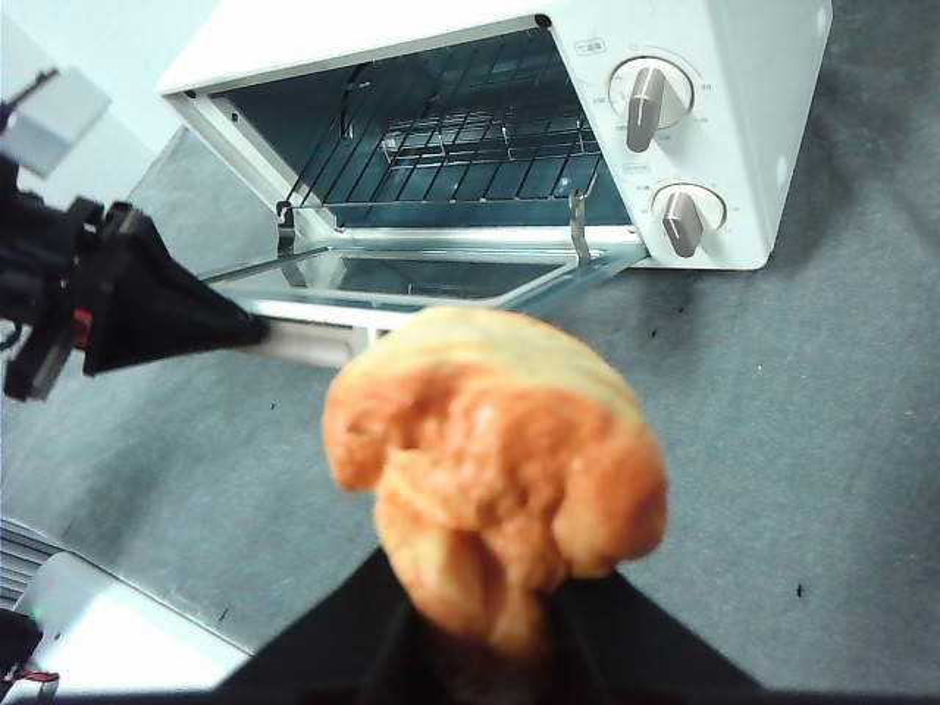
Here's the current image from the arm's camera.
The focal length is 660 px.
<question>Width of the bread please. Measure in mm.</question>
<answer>43 mm</answer>
